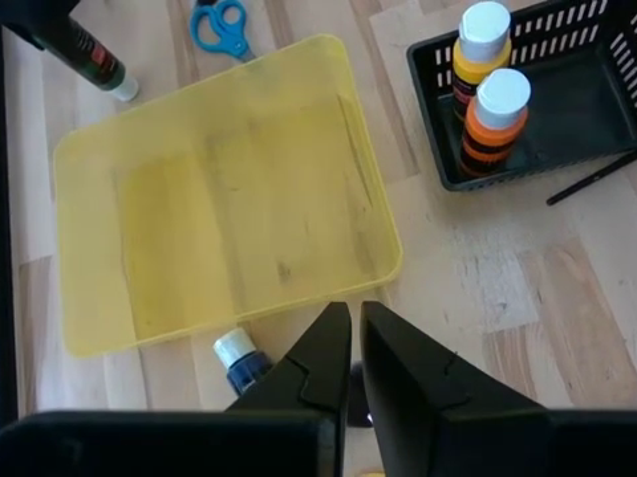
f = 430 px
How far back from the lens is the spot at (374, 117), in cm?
35.8cm
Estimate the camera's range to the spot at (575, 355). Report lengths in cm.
28.3cm
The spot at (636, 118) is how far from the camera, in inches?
11.7in
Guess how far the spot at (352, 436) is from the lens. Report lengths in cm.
30.6cm
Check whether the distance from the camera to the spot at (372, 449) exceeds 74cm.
no
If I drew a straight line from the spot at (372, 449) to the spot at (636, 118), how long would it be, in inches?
11.7in
